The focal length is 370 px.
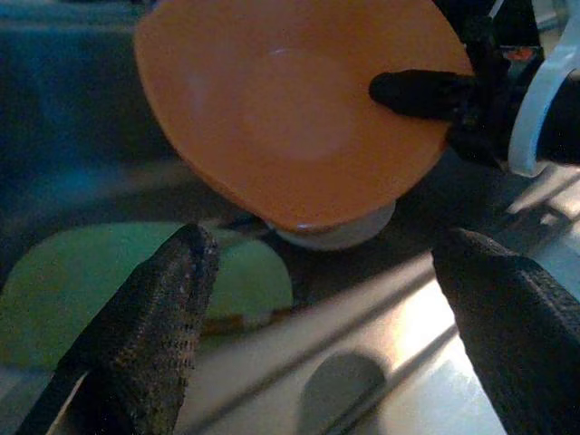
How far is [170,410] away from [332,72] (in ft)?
0.840

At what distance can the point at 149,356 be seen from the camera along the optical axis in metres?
0.064

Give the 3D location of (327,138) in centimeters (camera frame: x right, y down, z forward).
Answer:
(2.3, -5.7, 25.7)

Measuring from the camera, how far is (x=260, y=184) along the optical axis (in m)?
0.219

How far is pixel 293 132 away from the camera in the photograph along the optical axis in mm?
256

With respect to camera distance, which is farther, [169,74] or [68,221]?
[68,221]

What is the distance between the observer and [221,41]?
24.5 centimetres

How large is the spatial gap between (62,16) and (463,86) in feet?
1.185

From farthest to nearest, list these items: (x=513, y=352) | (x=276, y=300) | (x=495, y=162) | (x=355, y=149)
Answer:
1. (x=276, y=300)
2. (x=355, y=149)
3. (x=495, y=162)
4. (x=513, y=352)

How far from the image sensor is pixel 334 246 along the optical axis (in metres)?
0.396

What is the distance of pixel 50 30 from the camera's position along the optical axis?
1.057 feet

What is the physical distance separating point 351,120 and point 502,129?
100 mm

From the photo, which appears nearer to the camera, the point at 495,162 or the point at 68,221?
the point at 495,162

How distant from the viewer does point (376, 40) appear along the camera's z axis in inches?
10.35

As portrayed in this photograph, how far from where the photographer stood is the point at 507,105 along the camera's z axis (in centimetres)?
18.9

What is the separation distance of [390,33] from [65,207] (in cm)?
34.4

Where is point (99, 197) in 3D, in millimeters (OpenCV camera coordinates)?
(-212, -25, 400)

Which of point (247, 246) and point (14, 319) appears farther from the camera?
point (247, 246)

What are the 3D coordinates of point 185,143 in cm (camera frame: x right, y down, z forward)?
(-6.1, -4.3, 20.7)

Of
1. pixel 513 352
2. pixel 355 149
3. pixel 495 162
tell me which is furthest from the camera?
pixel 355 149

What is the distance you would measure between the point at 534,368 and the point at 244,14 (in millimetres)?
260

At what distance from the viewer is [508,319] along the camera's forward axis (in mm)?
71

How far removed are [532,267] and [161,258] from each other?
76mm
